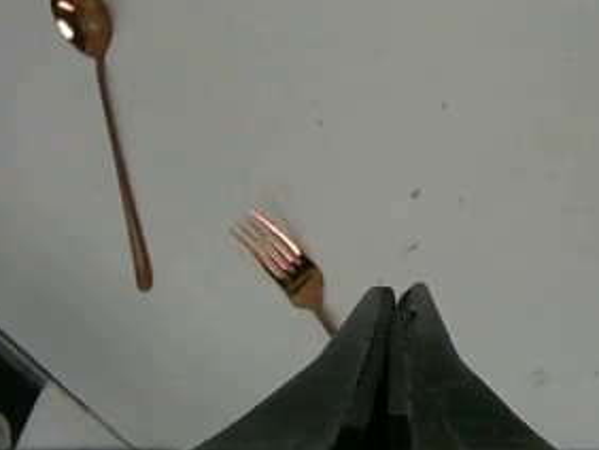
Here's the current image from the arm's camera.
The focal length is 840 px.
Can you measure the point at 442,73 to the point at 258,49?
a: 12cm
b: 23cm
a
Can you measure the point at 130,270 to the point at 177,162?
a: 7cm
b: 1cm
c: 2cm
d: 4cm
a
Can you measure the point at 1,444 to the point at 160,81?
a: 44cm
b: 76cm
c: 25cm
c
